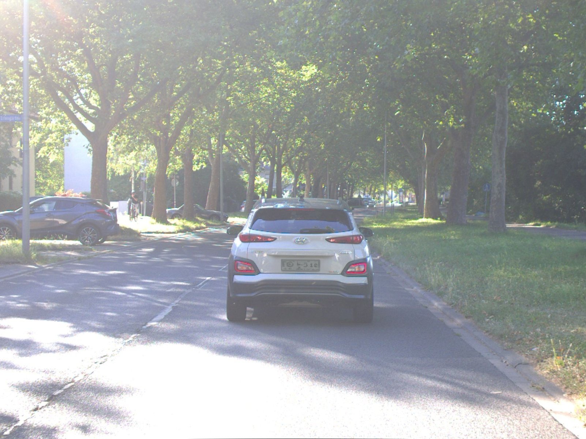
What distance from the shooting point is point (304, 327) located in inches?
599

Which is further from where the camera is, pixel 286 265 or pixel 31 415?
pixel 286 265

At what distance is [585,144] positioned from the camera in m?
66.3

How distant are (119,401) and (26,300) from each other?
961 cm

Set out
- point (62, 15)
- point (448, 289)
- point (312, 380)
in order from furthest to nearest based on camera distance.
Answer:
point (62, 15), point (448, 289), point (312, 380)

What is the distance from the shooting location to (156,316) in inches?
652

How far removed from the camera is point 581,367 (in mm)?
10805

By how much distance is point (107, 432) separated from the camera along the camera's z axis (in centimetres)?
824

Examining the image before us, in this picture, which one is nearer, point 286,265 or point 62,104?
point 286,265

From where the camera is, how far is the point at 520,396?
10.1 meters

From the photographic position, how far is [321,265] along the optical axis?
47.4 ft

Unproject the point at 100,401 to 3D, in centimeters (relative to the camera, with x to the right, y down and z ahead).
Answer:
(-145, 136, 946)

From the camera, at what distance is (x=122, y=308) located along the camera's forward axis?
17578mm

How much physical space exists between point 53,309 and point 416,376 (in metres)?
7.46

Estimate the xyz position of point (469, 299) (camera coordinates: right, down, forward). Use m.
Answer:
(2.57, 1.16, 18.31)

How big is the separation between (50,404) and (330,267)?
18.4ft

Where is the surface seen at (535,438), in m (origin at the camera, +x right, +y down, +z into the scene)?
(1.60, 1.43, 8.28)

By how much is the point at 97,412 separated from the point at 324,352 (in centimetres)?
403

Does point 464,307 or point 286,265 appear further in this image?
point 464,307

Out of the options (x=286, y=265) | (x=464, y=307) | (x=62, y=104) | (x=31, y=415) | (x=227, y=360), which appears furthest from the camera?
(x=62, y=104)

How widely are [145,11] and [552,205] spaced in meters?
30.5

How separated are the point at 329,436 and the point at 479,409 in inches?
62.8

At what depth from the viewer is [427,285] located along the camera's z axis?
2249 centimetres
